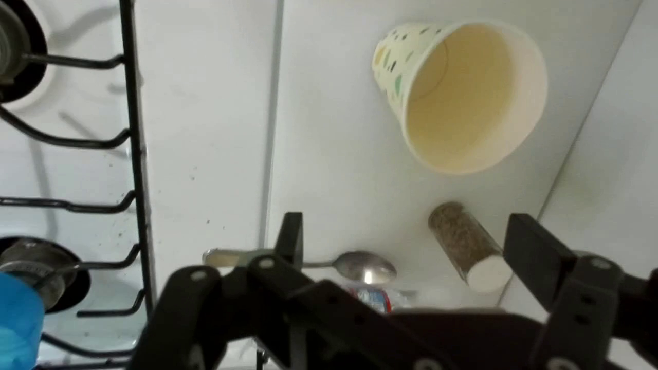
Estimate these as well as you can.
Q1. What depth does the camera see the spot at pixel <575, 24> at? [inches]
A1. 12.0 inches

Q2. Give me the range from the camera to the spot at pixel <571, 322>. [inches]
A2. 3.2 inches

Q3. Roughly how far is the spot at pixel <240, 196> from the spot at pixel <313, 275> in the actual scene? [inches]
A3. 4.7 inches

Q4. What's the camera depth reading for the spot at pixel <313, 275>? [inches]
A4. 15.8 inches

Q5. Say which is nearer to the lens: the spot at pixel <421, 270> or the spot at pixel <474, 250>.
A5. the spot at pixel <474, 250>

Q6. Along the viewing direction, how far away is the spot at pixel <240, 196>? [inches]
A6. 13.7 inches

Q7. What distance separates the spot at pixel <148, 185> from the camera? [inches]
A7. 13.0 inches

